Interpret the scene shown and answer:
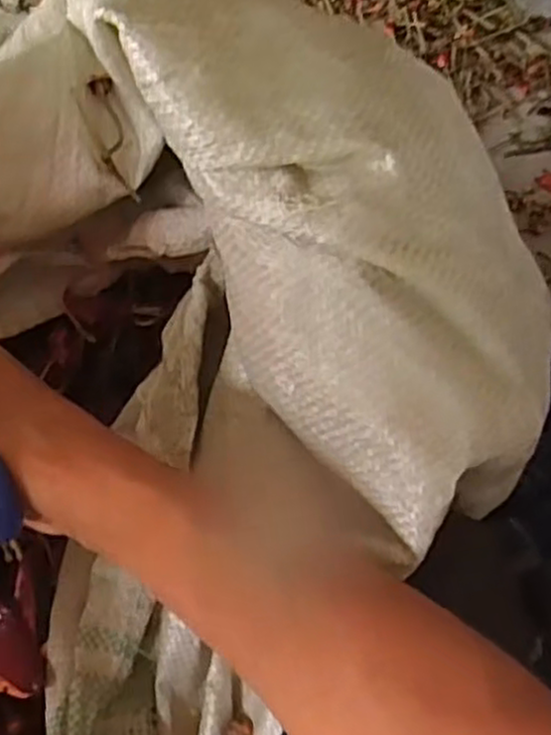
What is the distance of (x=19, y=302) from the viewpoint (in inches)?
16.85

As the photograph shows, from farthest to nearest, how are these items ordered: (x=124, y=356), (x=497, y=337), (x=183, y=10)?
1. (x=124, y=356)
2. (x=497, y=337)
3. (x=183, y=10)

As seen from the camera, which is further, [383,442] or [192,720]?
[192,720]

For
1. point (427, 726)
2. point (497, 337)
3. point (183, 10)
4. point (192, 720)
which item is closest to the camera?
point (427, 726)

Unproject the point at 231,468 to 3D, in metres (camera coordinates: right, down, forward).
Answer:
(-0.020, 0.047, 0.347)

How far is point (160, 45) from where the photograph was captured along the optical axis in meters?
0.28

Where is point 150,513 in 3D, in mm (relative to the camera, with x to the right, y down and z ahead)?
(-46, 54, 274)

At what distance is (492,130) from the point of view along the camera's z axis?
39.97 inches

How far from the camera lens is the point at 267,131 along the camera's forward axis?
0.29m

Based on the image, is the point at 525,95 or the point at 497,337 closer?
the point at 497,337

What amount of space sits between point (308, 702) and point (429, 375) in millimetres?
134

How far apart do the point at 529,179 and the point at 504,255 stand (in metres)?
0.65

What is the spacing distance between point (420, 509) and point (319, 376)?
0.07 metres

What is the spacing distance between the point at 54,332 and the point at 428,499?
24.8 centimetres

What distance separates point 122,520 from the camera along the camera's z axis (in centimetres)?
27.6

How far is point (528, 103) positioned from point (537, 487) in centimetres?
64.5

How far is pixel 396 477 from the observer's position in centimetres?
30.7

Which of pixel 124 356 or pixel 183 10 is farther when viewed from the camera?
pixel 124 356

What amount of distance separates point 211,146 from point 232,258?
4.5cm

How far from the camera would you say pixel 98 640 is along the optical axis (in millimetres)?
360

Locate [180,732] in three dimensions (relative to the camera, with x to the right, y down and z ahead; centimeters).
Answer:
(-4.8, 18.4, 37.1)

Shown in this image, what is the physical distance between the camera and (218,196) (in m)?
0.30

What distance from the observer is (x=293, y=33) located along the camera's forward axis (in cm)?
32.4
